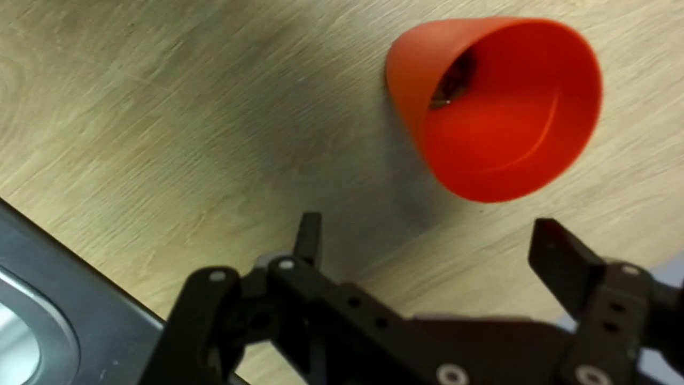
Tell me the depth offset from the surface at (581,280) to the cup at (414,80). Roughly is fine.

Something like 5 centimetres.

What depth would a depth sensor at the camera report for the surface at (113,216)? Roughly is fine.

The surface at (113,216) sits about 30 centimetres away.

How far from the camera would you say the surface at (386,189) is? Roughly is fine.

Looks like 33 centimetres.

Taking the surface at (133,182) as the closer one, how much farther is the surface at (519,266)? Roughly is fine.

Roughly 9 centimetres.

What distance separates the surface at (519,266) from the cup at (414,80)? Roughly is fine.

Roughly 28 centimetres.

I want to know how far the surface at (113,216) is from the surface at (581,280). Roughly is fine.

Roughly 31 centimetres.

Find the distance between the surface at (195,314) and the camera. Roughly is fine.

Looks like 9 centimetres.

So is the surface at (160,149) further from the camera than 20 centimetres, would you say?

Yep

